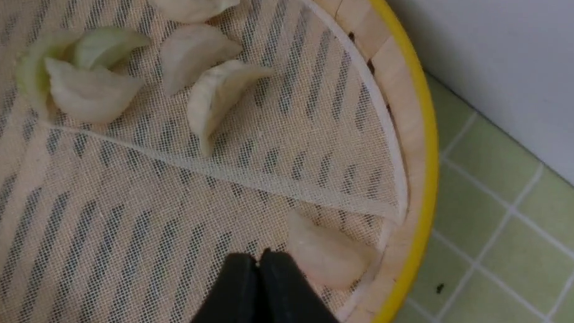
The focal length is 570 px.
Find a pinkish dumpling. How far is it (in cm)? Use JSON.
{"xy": [328, 253], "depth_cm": 27.3}
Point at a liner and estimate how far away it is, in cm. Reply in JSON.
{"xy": [228, 175], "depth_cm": 28.4}
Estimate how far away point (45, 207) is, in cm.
27.5
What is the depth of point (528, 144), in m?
0.329
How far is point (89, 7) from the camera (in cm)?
29.3
